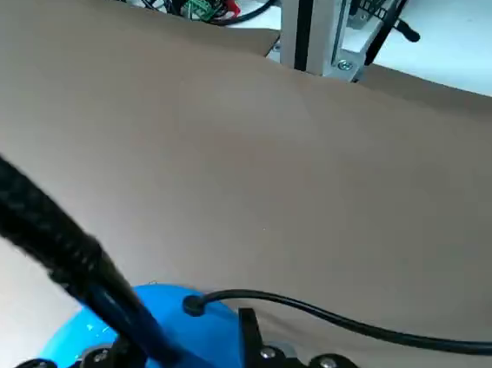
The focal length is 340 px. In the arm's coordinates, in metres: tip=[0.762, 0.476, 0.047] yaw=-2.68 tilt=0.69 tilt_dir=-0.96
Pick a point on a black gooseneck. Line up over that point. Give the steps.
Black gooseneck: at (114, 290)
Going straight down, the gripper lands at: (203, 330)
Error right in the picture ≈ -0.003 m
Error up in the picture ≈ -0.012 m (measured in the arm's xy plane; from this camera angle, the point appears above the landing spot)
Picture right, in the arm's axes = (cos(yaw), sin(yaw)) = (cos(-2.68), sin(-2.68)) = (-0.895, -0.445)
Picture up, in the arm's axes = (-sin(yaw), cos(yaw)) = (0.445, -0.895)
Move = error right × picture right + error up × picture up = -0.003 × (-0.895, -0.445) + (-0.012) × (0.445, -0.895) = (-0.003, 0.012) m
New position = tip + move = (0.762, 0.476) + (-0.003, 0.012) = (0.759, 0.488) m
Length of the move = √((-0.003)² + 0.012²) = 0.012 m
Lined up to begin with (within 0.02 m)? 0.012 < 0.02, so yes
